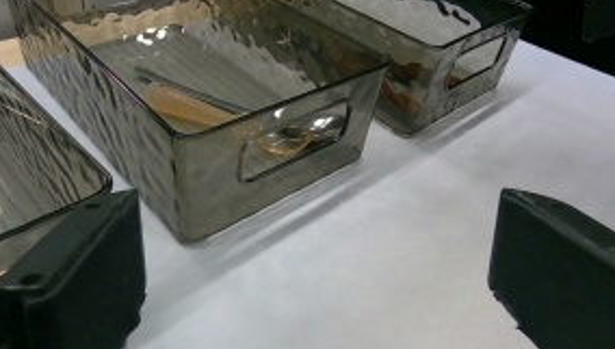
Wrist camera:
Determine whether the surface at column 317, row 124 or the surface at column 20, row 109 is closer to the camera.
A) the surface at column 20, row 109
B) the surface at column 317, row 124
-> A
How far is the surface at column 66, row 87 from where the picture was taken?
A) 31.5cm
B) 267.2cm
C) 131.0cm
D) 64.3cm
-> A
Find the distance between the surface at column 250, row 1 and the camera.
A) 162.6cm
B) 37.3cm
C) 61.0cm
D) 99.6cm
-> B
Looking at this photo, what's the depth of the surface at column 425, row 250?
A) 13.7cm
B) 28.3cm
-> B
